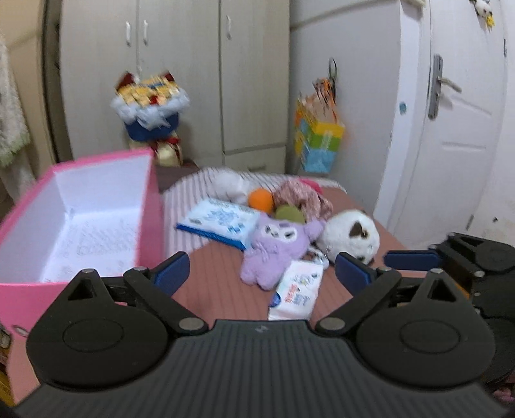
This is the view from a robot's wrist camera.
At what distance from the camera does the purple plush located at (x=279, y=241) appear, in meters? 0.284 m
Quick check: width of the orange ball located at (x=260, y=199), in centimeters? 4.0 cm
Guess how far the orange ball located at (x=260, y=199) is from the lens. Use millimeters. 380 mm
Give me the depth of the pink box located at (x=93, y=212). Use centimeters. 36.6 cm
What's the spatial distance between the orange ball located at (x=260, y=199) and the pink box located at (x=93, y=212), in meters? 0.307 m
